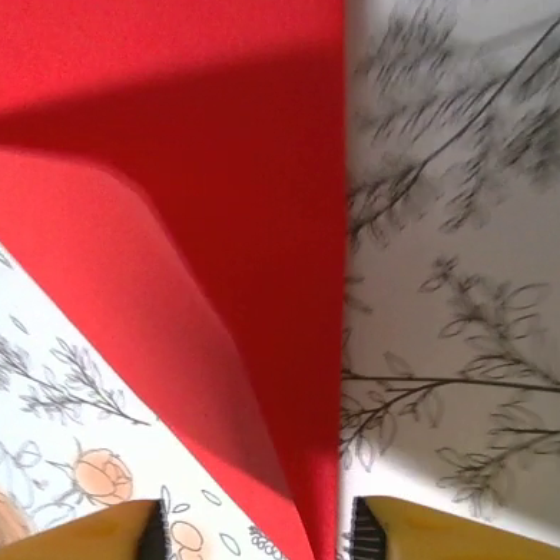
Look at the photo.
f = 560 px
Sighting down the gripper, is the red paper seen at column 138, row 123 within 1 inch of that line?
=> no
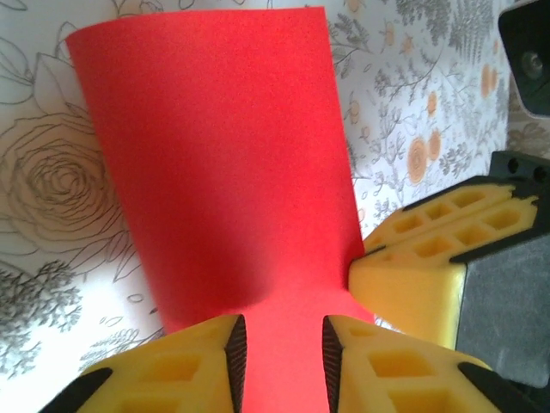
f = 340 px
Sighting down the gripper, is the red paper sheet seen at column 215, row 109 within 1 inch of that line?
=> no
